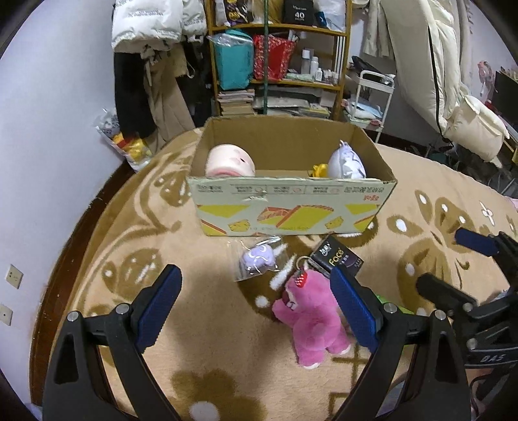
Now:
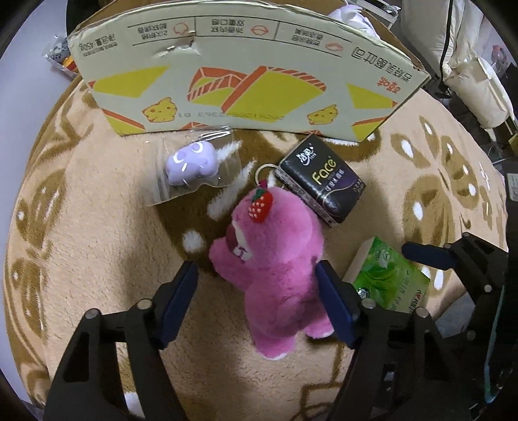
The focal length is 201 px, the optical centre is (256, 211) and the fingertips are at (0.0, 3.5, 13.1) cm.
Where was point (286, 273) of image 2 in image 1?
[315, 312]
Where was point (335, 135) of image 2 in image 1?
[345, 231]
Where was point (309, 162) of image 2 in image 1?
[327, 253]
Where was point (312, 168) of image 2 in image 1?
[328, 257]
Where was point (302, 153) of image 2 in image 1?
[323, 248]
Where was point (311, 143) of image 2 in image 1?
[328, 241]
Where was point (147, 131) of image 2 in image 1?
[227, 235]
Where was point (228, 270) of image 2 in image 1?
[283, 316]
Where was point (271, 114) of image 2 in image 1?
[303, 226]
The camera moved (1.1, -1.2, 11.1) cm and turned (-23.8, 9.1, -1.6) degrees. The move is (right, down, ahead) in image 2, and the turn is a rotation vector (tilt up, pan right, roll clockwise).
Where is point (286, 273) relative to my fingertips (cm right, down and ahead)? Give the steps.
In image 1: (315, 312)
Lens distortion: too large to triangulate
Depth by eye ≈ 10.3 cm
Right of the camera = (x - centre x) · depth / focal length = (286 - 256) · 10.3 / 201 = 1.5 cm
Down from the camera = (y - centre y) · depth / focal length = (273 - 211) · 10.3 / 201 = 3.2 cm
Offset = (right, down, depth) - fingertips = (1.5, 3.2, 10.3) - (0.0, 3.5, 13.1) = (1.5, -0.3, -2.8) cm
If I closed now, would that point be between the fingertips? maybe
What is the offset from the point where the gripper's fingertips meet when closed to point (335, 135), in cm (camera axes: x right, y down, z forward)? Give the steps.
In image 1: (345, 231)
Lens distortion: significant, but it mostly cancels in the depth
With the camera's turn undone = (345, 231) rotated by (23.8, -9.1, 1.6) degrees = (312, 148)
Shift in x = 312 - 335 = -23 px
Pixels from centre = 312 - 256 = 56 px
Depth = (focal length · move right - pixels from centre · move ahead) / shift = (201 · 1.1 - 56 · 11.1) / (-23) = (221.1 - 621.6) / (-23) = -400.5 / (-23) = 17.4 cm
Right of the camera ≈ 7.8 cm
Down from the camera ≈ -7.4 cm
Offset = (right, down, depth) - fingertips = (7.8, -7.4, 17.4) - (0.0, 3.5, 13.1) = (7.8, -10.9, 4.3) cm
If I closed now, would that point be between the fingertips? no
